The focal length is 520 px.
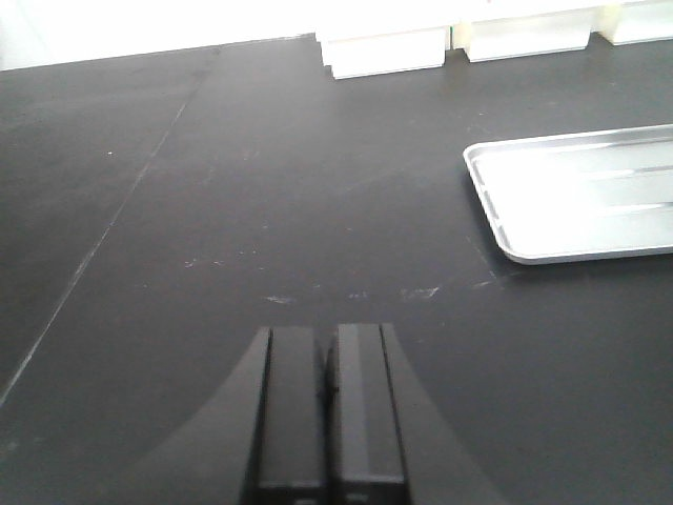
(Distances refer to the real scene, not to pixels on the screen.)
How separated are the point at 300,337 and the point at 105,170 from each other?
45.5 centimetres

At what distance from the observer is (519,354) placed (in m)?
0.266

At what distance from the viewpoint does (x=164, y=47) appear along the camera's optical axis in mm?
796

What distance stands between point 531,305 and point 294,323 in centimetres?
13.4

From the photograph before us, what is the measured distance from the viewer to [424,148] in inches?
17.70

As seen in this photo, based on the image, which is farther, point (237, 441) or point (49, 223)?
point (49, 223)

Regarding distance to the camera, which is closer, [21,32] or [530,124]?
[530,124]

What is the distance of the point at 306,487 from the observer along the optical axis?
0.239 ft

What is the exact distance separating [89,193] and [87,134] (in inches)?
5.90

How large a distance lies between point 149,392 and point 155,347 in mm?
32

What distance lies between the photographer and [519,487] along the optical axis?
8.49 inches

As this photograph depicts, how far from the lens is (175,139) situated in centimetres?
53.9

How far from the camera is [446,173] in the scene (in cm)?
41.2

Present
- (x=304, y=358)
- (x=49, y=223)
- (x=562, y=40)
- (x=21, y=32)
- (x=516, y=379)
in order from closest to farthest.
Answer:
(x=304, y=358)
(x=516, y=379)
(x=49, y=223)
(x=562, y=40)
(x=21, y=32)

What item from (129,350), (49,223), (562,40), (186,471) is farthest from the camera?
(562,40)

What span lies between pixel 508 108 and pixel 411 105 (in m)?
0.093

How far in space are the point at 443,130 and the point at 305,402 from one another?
41.4 cm

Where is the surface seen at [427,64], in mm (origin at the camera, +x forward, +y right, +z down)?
(594, 113, -192)

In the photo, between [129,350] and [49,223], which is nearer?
[129,350]

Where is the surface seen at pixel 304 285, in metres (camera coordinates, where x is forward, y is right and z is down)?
(0.329, -0.015, 0.034)

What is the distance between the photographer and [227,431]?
78 mm

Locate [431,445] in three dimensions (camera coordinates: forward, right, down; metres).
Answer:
(0.077, 0.015, 0.031)

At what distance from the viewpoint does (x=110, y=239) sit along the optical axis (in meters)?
0.403
